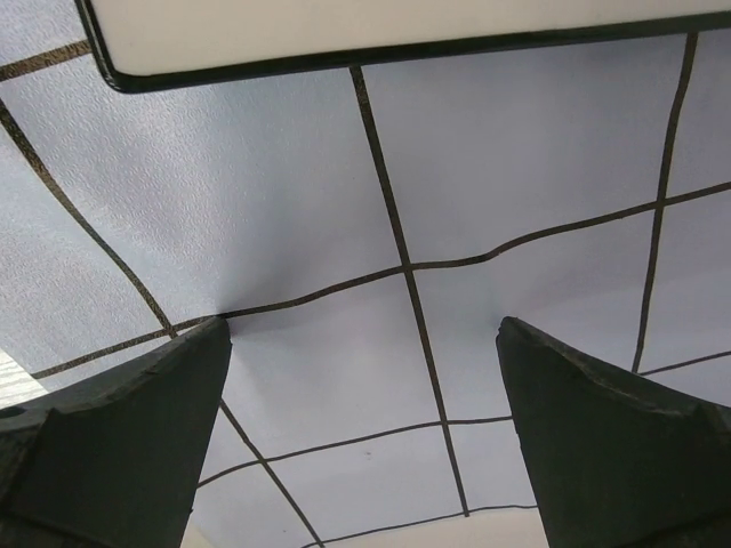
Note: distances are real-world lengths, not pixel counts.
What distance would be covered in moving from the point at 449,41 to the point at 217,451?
18.0 cm

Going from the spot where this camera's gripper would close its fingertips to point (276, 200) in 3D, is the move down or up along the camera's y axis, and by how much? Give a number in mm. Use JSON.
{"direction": "up", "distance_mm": 38}

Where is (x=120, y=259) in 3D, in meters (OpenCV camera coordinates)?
(-0.074, -0.004, 0.133)

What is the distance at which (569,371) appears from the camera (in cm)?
9.7

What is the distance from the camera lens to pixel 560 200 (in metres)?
0.14

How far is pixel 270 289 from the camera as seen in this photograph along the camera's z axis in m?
0.14

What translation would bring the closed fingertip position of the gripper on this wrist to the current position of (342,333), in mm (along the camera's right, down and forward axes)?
(-8, 5, 10)

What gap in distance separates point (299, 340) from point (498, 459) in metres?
0.12

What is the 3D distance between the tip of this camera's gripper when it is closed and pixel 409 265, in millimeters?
25

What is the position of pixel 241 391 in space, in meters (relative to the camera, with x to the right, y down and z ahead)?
(-0.049, 0.045, 0.172)

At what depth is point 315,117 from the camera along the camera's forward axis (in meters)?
0.11

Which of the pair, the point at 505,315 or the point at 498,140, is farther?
the point at 505,315

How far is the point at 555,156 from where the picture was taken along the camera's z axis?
0.13 meters

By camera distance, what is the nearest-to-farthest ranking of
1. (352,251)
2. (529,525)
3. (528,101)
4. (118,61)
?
(118,61)
(528,101)
(352,251)
(529,525)

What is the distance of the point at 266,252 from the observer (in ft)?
0.45

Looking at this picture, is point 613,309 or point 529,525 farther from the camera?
point 529,525

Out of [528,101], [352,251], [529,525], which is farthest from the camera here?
[529,525]

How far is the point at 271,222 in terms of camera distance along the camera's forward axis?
130mm

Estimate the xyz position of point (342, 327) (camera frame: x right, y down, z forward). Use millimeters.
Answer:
(-10, 19, 157)

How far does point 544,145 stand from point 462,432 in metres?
0.13

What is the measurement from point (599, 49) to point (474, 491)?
210mm

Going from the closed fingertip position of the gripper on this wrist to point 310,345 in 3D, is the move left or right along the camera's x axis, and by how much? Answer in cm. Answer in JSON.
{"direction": "left", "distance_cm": 1.9}

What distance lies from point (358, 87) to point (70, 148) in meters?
0.07

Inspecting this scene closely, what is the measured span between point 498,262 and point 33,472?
0.12m

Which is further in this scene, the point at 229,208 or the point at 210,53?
the point at 229,208

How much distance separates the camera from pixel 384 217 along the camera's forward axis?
5.24 inches

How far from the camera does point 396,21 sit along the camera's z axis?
9.2cm
